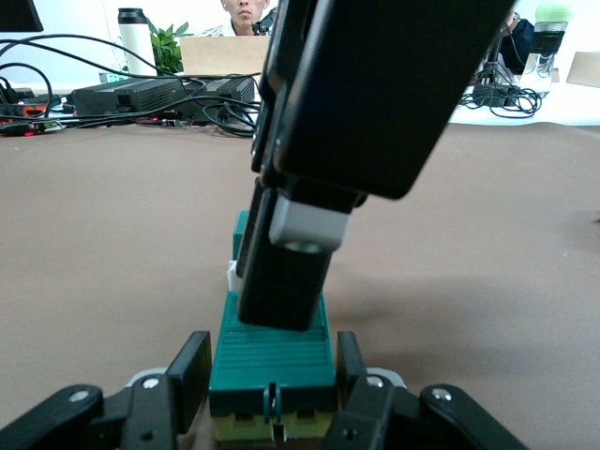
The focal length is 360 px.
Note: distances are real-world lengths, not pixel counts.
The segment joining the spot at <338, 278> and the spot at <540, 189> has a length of 252 millimeters.
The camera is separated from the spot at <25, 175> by 397 millimeters.
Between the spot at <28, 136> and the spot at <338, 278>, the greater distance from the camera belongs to the spot at <28, 136>.
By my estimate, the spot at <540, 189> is 347 millimeters from the camera.
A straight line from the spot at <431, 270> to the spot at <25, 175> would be 430 millimeters long.
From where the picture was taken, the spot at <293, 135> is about 90 millimeters away.
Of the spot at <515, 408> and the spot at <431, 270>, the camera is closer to the spot at <515, 408>.
